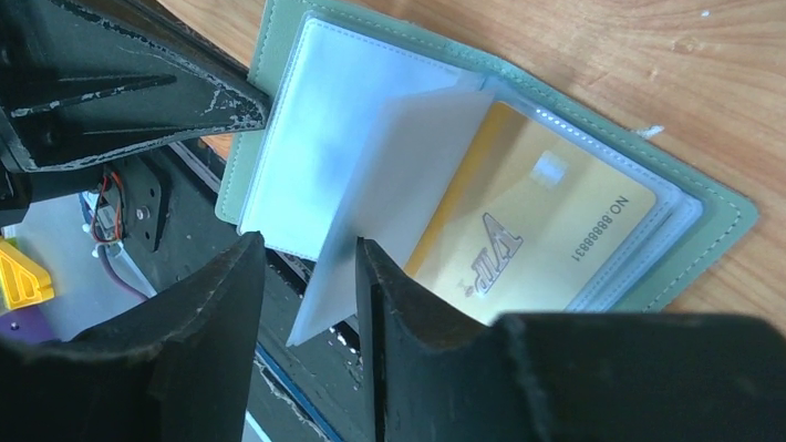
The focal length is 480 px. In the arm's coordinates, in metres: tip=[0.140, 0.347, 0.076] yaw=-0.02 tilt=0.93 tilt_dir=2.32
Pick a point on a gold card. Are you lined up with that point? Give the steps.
Gold card: at (541, 208)
Spot straight below the gripper: (418, 200)
Gap right in the picture: about 0.052 m
Gap up in the picture: about 0.010 m
Picture right, in the arm's axes = (cos(yaw), sin(yaw)) = (cos(-0.02), sin(-0.02)) = (1.000, -0.020)
Picture up, in the arm's axes = (-sin(yaw), cos(yaw)) = (0.020, 1.000)
Move = gap right * picture right + gap up * picture up = 0.052 * (1.000, -0.020) + 0.010 * (0.020, 1.000) = (0.052, 0.009) m
Goal = tip + move = (0.140, 0.347) + (0.052, 0.009) = (0.192, 0.356) m
Distance to move = sqrt(0.052^2 + 0.009^2) = 0.053 m
Lined up (within 0.02 m)? 0.053 >= 0.02, so no
